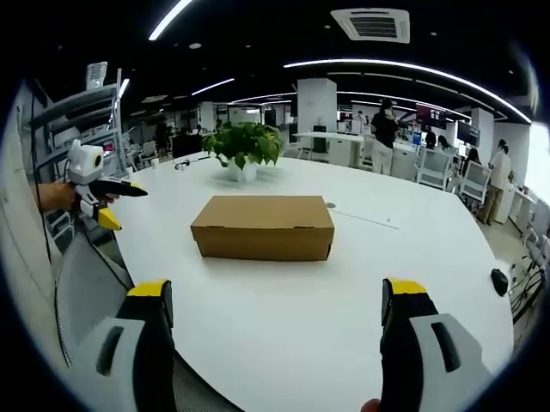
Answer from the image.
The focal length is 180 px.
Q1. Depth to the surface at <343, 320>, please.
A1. 0.241m

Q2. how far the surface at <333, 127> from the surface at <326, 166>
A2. 5.166m

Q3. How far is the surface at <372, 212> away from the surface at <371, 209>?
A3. 0.020m

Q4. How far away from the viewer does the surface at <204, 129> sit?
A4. 5.801m

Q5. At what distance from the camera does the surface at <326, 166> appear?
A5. 1.074m

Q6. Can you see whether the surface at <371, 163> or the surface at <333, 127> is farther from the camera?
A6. The surface at <333, 127>

